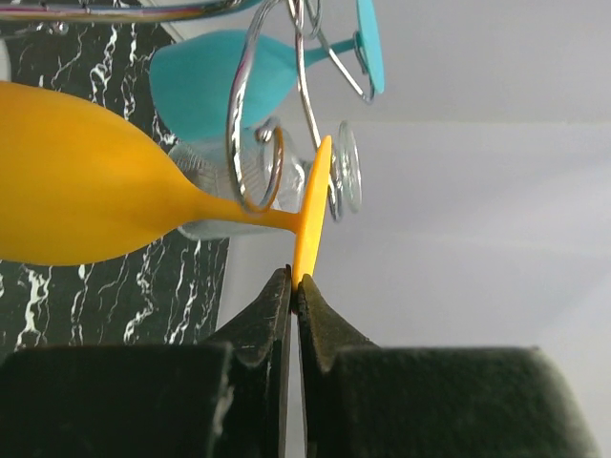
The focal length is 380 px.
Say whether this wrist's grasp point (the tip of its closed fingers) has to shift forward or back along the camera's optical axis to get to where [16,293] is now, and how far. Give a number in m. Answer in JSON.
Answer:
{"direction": "forward", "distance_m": 0.220}

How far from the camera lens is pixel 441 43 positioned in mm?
561

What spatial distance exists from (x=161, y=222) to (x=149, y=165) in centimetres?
2.4

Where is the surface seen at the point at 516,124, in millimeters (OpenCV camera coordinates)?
(420, -206, 711)

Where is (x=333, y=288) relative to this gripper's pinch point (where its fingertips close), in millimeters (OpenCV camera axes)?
(71, 94, 590)

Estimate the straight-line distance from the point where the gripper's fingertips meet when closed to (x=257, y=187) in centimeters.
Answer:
7.6

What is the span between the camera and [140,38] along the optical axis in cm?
50.4

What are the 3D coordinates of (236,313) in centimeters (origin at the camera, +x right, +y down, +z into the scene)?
(-12.9, 17.0, 77.8)

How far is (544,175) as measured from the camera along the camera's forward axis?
0.67 metres

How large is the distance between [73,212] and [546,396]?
154mm

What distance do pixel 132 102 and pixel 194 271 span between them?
29.7 centimetres

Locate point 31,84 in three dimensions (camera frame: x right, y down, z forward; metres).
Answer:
(-0.268, -0.147, 0.369)

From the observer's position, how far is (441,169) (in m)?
0.73

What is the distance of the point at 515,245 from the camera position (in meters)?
0.66

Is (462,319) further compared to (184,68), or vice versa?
(462,319)

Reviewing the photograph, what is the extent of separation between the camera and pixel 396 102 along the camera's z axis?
2.384 feet

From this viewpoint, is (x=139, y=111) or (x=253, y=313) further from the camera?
(x=139, y=111)

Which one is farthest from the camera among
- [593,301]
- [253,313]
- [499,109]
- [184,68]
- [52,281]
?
[499,109]

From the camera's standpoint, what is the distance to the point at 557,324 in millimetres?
607

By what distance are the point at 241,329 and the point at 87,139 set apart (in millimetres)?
103

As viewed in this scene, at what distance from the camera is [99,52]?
0.44 meters

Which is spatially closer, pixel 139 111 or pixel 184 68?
pixel 184 68

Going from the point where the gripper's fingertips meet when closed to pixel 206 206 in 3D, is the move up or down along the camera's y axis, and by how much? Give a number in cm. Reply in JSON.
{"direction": "up", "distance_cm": 2.9}

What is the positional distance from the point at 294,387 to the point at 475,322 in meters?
0.36

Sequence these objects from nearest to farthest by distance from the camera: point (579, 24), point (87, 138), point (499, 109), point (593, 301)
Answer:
point (87, 138), point (579, 24), point (593, 301), point (499, 109)

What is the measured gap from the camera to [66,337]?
0.42 metres

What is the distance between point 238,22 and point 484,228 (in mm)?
547
